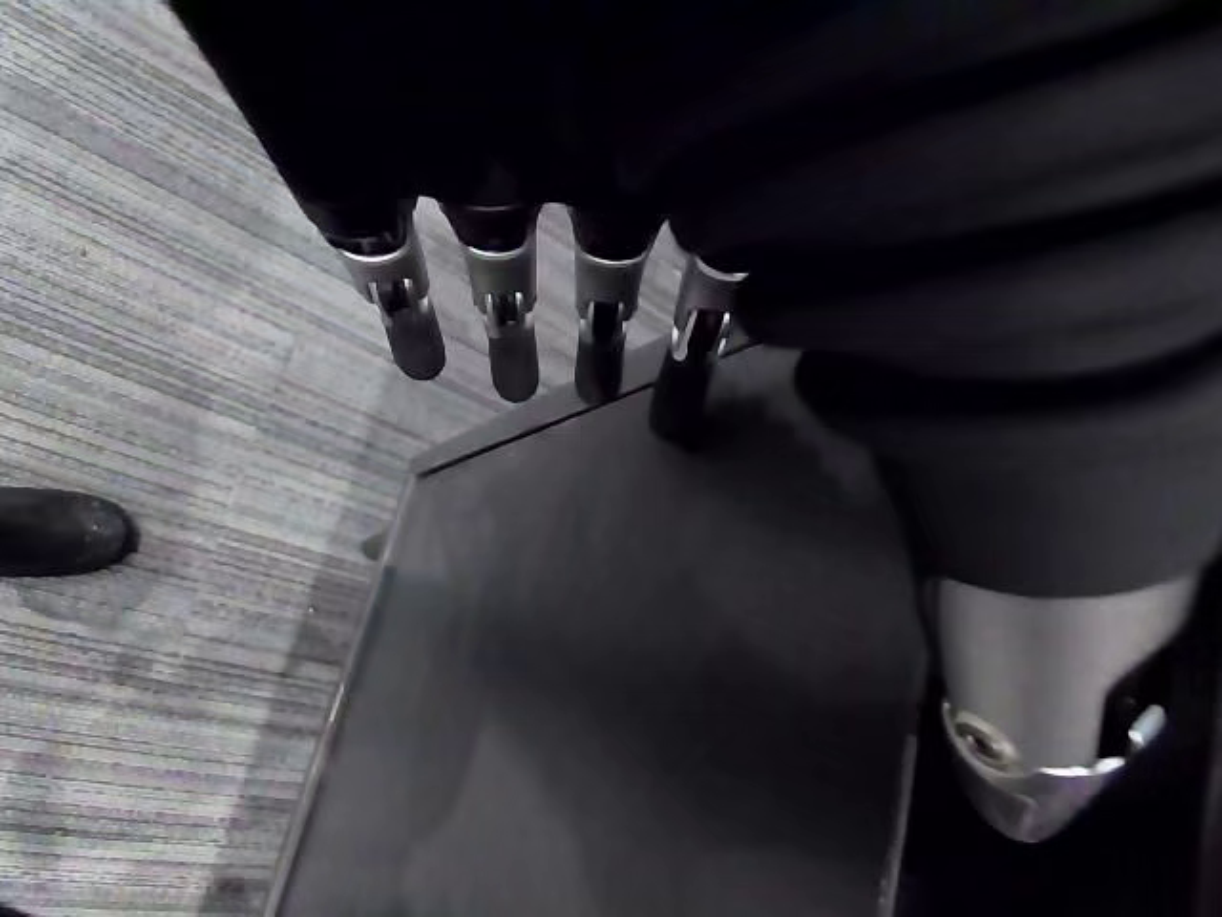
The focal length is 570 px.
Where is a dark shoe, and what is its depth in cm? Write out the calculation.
Position in the image: (58, 530)
Opposite edges: (69, 491), (69, 574)
Size in pixels = 574 − 491 = 83 px
Actual size ≈ 6.4 cm
Depth = focal length × actual size / size in pixels = 570 × 6.4 / 83 = 44.0 cm
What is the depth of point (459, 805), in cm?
21.2
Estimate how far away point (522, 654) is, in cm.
21.3
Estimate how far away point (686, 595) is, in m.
0.151
